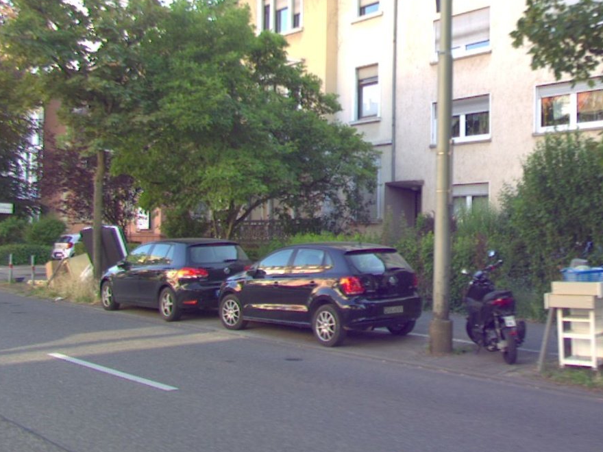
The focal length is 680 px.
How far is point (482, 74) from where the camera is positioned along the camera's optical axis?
2097 centimetres

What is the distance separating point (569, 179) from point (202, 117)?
8796 millimetres

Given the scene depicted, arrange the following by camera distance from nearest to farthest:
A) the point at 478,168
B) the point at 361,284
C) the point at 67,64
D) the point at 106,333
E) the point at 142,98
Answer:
the point at 361,284 < the point at 106,333 < the point at 67,64 < the point at 142,98 < the point at 478,168

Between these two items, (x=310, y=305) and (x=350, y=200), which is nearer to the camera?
(x=310, y=305)

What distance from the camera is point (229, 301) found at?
11786 mm

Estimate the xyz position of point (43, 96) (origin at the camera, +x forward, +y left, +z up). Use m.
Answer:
(16.88, 5.76, 2.89)

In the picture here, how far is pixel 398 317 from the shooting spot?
9.69 metres

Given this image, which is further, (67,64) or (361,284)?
(67,64)

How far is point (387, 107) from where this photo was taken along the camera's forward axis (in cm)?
2421

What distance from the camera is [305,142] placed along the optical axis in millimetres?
18783

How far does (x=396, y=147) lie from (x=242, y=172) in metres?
8.32

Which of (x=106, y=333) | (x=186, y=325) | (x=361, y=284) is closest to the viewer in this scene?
(x=361, y=284)

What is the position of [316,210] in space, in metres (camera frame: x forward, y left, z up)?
(26.31, -0.61, 0.57)

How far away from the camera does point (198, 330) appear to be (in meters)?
12.3

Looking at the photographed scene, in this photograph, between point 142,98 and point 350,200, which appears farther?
point 350,200

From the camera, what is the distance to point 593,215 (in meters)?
10.7

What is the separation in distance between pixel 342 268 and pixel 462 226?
977 centimetres

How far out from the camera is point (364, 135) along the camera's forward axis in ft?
82.3

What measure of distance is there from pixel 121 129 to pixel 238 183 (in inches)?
112

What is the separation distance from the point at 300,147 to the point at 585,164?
9.33m

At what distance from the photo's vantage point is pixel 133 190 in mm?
25175

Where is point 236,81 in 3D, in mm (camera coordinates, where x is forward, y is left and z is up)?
(17992, 1609, 3610)

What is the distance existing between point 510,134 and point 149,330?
12627 millimetres
